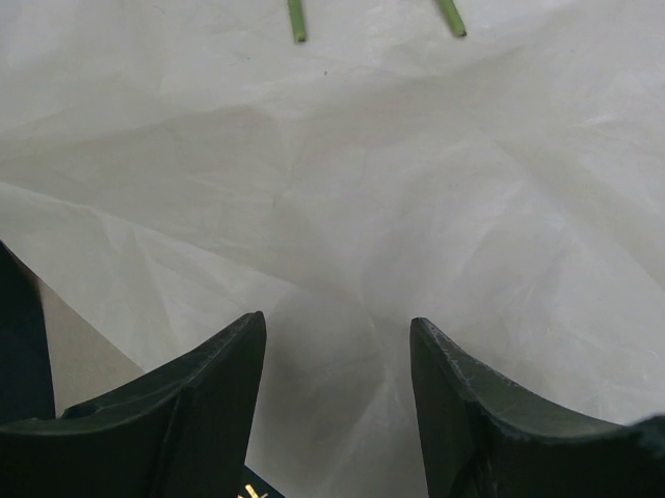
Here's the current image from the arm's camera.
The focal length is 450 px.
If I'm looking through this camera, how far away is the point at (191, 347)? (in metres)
0.163 metres.
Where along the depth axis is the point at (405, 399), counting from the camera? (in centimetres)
15.1 centimetres.
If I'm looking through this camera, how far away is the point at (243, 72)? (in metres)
0.196 metres.
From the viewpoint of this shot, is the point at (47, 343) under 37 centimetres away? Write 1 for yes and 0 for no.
1
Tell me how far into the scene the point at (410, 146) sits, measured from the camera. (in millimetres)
184 millimetres.
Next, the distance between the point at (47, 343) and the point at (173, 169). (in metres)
0.109 metres.
